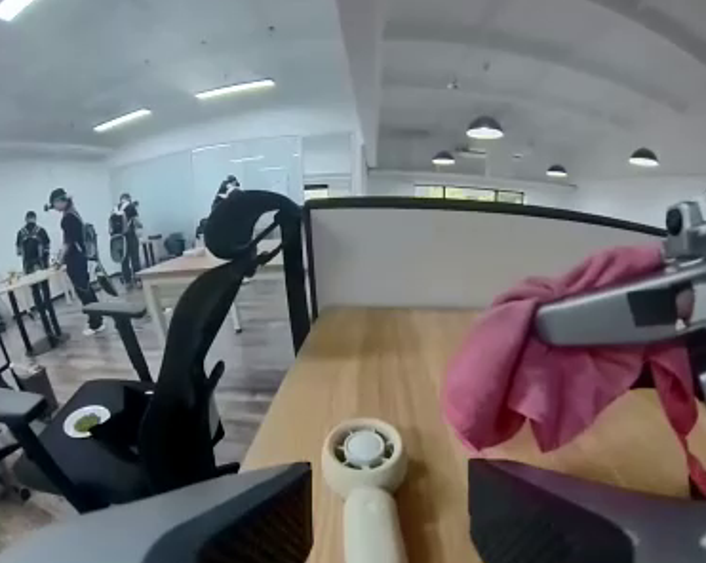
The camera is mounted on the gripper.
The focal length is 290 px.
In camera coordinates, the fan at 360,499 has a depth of 17.3 cm.
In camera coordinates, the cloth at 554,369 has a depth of 12.9 cm.
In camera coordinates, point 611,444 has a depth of 21.4 cm.
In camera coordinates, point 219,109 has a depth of 500.8 cm.
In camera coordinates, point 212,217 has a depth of 48.9 cm.
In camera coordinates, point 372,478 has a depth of 18.7 cm.
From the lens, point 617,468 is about 18.1 cm away.
